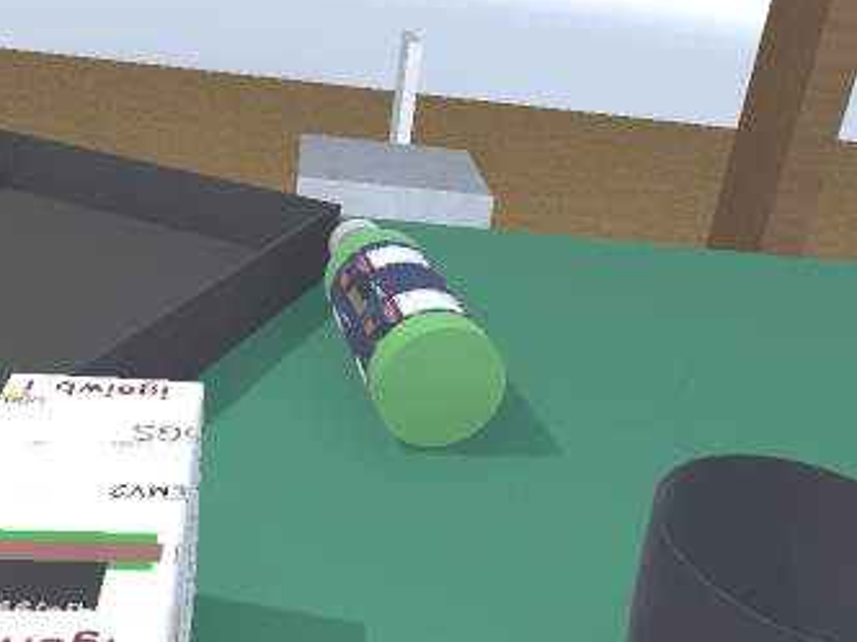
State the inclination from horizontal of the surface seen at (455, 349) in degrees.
90
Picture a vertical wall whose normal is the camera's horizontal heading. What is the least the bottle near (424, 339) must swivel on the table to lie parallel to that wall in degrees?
74
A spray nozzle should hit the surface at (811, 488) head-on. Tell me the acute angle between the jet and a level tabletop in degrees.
1
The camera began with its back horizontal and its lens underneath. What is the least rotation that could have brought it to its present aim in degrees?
67
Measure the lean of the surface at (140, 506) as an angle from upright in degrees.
90
